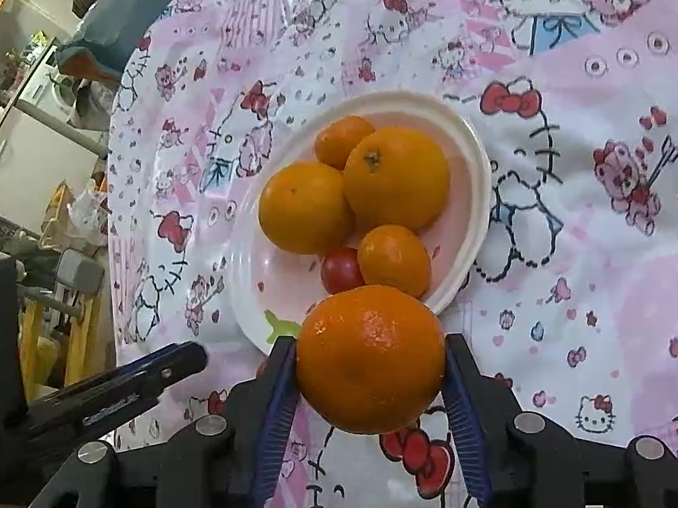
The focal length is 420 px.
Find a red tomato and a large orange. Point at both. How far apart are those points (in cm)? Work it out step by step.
Red tomato: pixel (340, 272), depth ≈ 24.4 cm
Large orange: pixel (370, 345), depth ≈ 10.4 cm
Difference in the image plane ≈ 2.0 cm
Depth difference = 24.4 - 10.4 = 14.0 cm
Total distance = sqrt(difference in the image plane^2 + depth difference^2) = sqrt(2.0^2 + 14.0^2) = 14.1 cm
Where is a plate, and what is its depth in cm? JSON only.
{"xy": [276, 287], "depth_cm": 29.0}
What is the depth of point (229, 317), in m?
0.298
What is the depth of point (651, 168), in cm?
17.6
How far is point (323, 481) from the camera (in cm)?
21.5
